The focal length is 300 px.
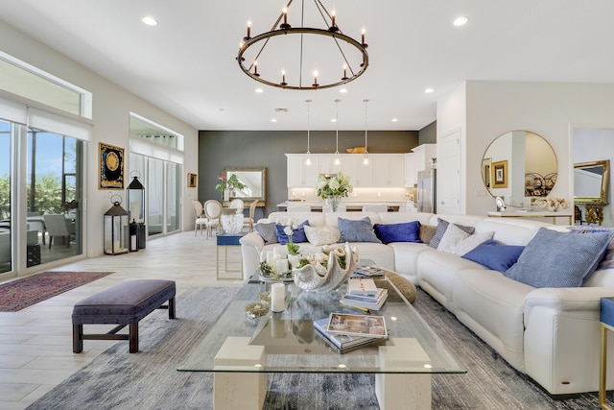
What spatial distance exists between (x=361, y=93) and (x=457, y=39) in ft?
7.55

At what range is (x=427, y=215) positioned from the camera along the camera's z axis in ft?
15.2

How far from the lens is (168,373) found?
1916 mm

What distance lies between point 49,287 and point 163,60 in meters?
3.45

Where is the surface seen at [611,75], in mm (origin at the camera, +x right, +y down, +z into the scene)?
(4973, -2115, 4973)

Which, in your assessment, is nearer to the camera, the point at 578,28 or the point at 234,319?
the point at 234,319

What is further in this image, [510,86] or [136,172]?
[136,172]

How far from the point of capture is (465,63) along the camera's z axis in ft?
15.2

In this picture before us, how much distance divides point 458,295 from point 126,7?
440 cm

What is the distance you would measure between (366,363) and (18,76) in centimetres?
551

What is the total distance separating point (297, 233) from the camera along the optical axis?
4125 mm

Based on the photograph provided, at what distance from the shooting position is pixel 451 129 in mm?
5801

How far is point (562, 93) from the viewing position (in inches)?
207

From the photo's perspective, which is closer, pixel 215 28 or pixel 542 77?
pixel 215 28

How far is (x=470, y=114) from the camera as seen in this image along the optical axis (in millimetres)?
5266

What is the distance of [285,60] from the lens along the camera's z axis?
4.65 meters

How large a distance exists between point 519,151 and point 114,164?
7385 mm

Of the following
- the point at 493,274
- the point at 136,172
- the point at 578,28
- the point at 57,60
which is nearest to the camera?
the point at 493,274

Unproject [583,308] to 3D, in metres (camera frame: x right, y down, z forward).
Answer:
(1.47, 0.55, 1.62)

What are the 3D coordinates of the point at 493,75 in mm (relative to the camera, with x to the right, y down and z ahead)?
(3071, -2131, 5012)

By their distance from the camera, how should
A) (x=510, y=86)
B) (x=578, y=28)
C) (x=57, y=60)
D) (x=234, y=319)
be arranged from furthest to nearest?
(x=510, y=86) → (x=57, y=60) → (x=578, y=28) → (x=234, y=319)

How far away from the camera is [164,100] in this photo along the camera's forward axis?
22.0ft

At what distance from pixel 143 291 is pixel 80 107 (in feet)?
14.8
